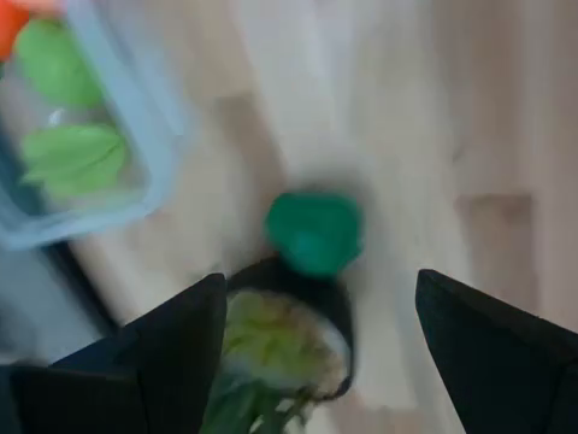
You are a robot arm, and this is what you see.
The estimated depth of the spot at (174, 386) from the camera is 7.1 cm.
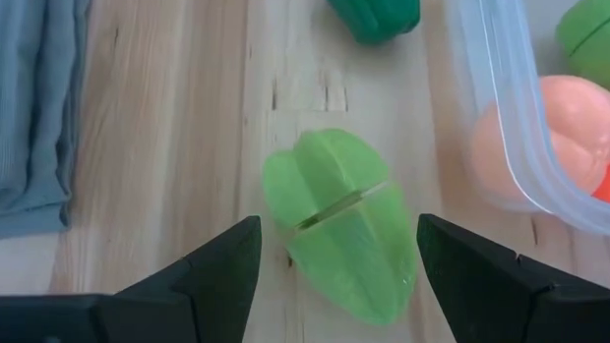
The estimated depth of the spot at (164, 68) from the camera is 16.5 cm.
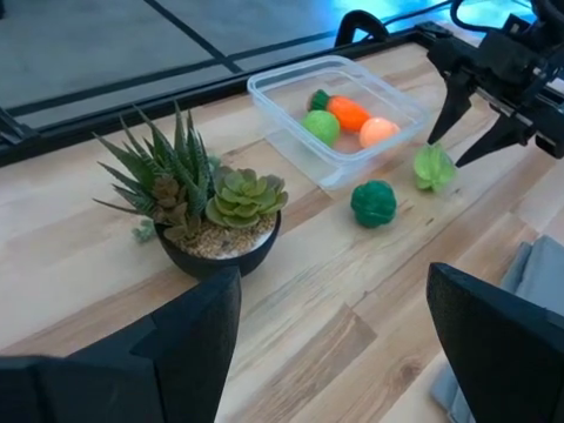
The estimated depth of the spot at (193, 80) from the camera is 214.8 cm.
